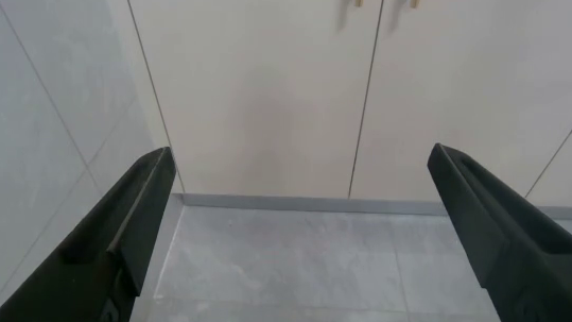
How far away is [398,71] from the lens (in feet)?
2.011

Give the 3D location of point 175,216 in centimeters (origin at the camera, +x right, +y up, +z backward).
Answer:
(-28.1, -14.1, -87.7)

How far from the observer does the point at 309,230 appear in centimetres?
89.2

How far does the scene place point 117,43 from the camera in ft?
1.861

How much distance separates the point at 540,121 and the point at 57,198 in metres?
0.835

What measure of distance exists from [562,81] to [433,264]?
45.7cm

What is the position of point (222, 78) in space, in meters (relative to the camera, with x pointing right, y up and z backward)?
(-0.113, 0.148, -0.622)

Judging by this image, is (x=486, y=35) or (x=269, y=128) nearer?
(x=486, y=35)

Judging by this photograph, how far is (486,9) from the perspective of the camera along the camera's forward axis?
54.0 centimetres

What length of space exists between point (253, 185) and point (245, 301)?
255mm

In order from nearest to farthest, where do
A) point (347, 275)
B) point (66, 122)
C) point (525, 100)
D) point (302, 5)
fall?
point (66, 122) < point (302, 5) < point (525, 100) < point (347, 275)

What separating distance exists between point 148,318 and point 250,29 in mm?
599

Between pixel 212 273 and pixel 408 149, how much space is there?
51.1 centimetres

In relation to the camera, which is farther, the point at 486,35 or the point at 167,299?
the point at 167,299

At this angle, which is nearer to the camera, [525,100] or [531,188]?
[525,100]

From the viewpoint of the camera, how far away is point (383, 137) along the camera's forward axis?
711 mm

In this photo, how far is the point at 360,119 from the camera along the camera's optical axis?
68.2 cm

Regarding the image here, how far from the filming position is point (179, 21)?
0.556 meters

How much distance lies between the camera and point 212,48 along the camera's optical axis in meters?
0.586

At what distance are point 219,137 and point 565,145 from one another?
2.327ft

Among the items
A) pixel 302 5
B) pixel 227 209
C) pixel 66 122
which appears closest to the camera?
pixel 66 122

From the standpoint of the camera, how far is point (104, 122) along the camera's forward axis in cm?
54.0

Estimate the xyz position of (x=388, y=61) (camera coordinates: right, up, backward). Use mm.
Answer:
(175, 170, -599)
